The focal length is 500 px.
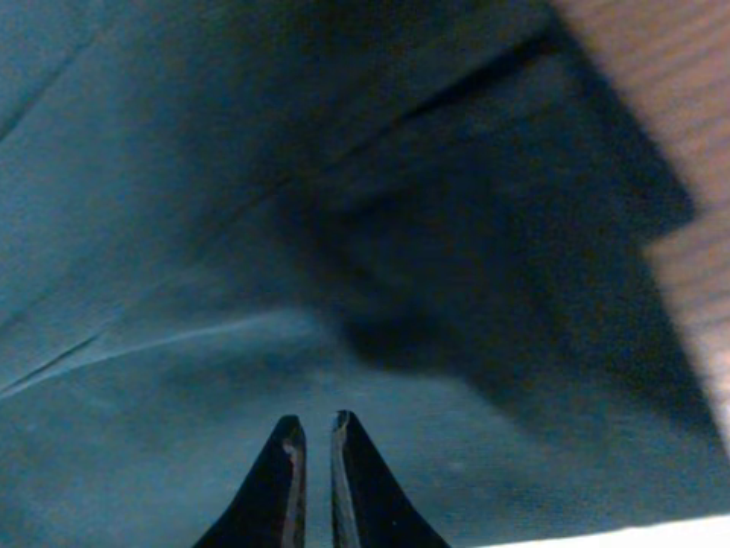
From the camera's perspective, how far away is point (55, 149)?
12.6 centimetres

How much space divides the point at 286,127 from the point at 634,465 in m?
0.109

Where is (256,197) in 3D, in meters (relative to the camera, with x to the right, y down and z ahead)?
(-0.027, -0.019, 0.119)

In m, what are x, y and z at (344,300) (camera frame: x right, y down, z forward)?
(-0.005, 0.006, 0.119)

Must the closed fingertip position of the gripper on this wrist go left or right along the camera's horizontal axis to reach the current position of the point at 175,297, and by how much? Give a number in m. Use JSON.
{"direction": "left", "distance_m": 0.041}

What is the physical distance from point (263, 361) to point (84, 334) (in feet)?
0.189

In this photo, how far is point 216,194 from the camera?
121mm

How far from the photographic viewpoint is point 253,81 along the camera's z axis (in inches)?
4.36

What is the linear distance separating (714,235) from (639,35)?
4.0 cm

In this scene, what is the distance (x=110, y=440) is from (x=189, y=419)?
0.033 meters

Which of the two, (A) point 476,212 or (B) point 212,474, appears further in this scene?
(B) point 212,474

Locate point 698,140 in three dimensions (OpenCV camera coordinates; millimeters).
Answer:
(62, -25, 98)

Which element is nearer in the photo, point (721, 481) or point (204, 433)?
point (721, 481)

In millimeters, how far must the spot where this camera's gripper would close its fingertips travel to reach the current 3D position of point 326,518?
56

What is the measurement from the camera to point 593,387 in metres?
0.113

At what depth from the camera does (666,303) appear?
0.106 metres

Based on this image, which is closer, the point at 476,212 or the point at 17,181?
the point at 476,212

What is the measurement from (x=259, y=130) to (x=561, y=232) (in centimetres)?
7.0

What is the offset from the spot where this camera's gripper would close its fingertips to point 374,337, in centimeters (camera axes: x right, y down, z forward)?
(1.2, -1.9, 2.6)

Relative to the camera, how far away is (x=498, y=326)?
0.375ft

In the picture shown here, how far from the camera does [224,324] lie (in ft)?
0.417

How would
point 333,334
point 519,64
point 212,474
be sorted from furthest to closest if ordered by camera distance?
point 212,474
point 333,334
point 519,64

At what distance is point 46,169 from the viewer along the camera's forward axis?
12.8cm

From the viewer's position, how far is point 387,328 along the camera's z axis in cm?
11.9

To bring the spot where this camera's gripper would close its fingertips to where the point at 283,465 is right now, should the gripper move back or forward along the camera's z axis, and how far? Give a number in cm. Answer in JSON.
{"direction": "back", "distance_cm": 2.1}

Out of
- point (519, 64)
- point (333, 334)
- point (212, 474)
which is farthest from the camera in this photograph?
point (212, 474)

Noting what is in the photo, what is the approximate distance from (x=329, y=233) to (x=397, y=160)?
0.023m
